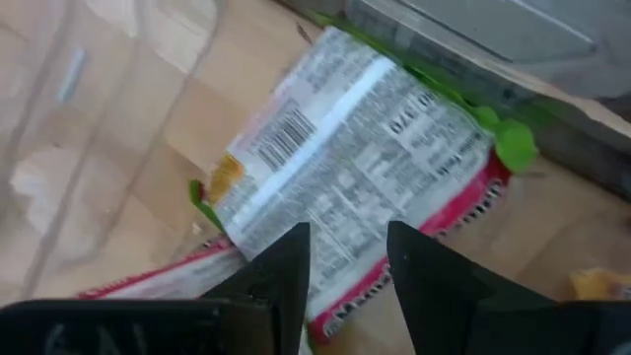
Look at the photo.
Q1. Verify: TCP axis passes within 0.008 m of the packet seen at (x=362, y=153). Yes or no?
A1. no

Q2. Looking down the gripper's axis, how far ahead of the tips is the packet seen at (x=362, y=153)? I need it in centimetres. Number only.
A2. 4.6

